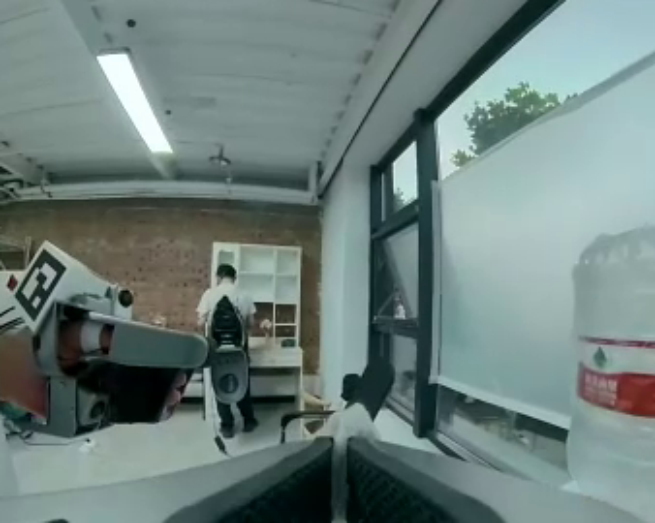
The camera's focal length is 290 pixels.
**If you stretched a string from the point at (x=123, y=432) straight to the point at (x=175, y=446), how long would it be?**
65 centimeters

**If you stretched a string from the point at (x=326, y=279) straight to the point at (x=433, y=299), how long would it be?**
172 centimeters

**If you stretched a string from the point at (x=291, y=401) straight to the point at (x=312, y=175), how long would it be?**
271 centimeters

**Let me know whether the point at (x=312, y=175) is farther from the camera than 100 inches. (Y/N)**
Y

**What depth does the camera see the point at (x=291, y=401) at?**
314 centimeters

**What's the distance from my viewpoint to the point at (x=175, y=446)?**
203 centimeters

